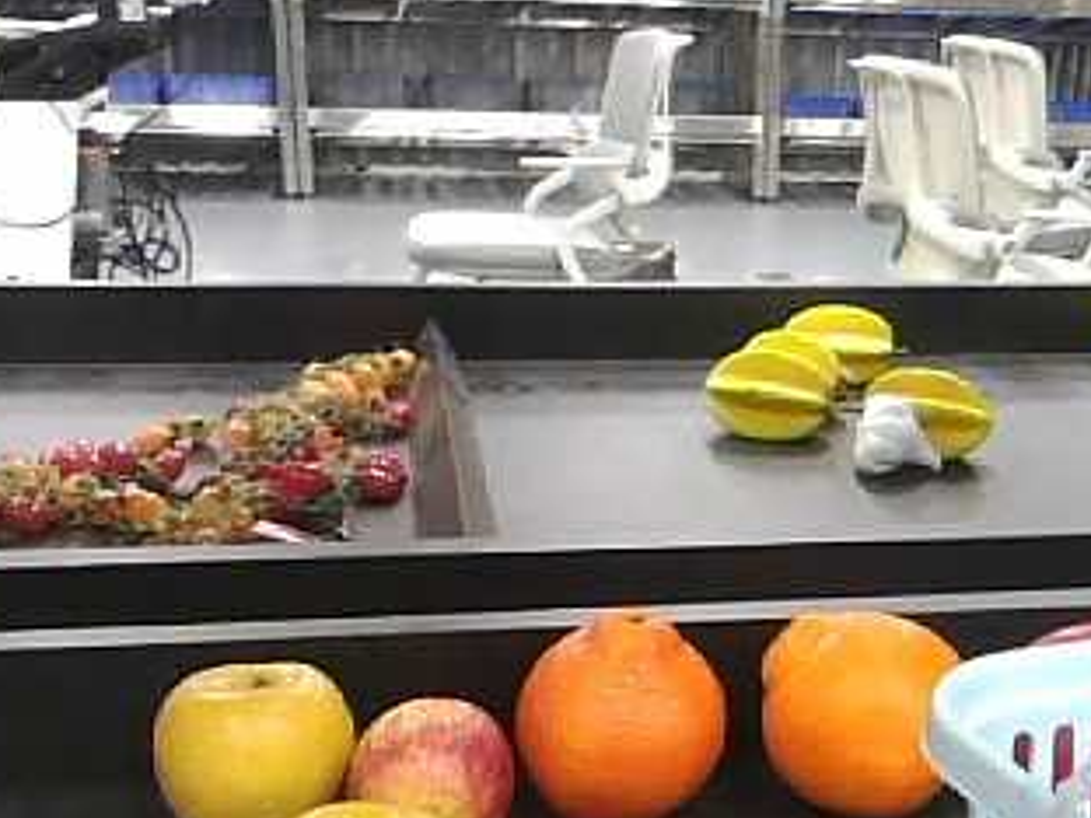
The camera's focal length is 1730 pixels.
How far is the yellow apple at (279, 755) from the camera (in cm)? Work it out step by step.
Actual size ≈ 7.8 cm
Opposite edges: (155, 755), (351, 755)
Apparent size = 351 − 155 = 196 px
Depth = focal length × actual size ÷ apparent size = 1730 × 7.8 ÷ 196 = 68.8 cm
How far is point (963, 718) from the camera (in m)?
0.534
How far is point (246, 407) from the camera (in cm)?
128.9
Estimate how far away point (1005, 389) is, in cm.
155.0
